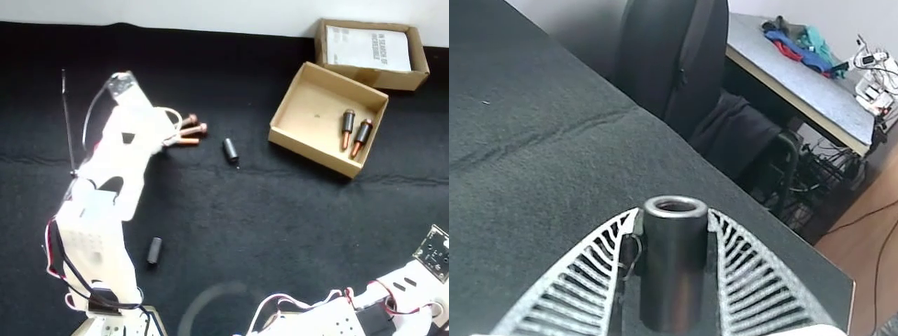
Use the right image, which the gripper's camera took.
Measure the upright dark sleeve at <673, 260> for me, longest side.
Around 4.0 cm
Can I get the width of the upright dark sleeve at <673, 260>?
Around 1.9 cm
Which lies at a shorter distance from the camera: the upright dark sleeve at <673, 260> or the backpack at <675, 31>?
The upright dark sleeve
How far does the backpack at <675, 31> sit from the upright dark sleeve at <673, 260>?
Around 53.2 cm
